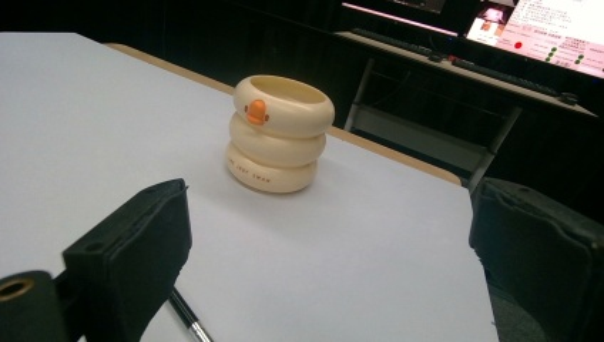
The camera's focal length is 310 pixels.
estimated depth of point (x=173, y=163): 12.9 in
straight-line distance point (x=173, y=163) to point (x=77, y=71): 11.4 in
point (x=504, y=61)–point (x=24, y=140) distance: 69.3 in
